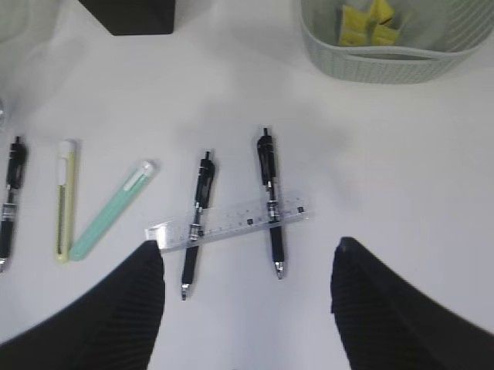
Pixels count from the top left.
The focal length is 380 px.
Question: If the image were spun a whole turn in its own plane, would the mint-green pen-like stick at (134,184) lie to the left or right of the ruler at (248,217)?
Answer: left

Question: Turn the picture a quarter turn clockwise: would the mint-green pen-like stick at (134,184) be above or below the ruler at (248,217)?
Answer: above

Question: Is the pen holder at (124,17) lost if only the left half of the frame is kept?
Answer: no

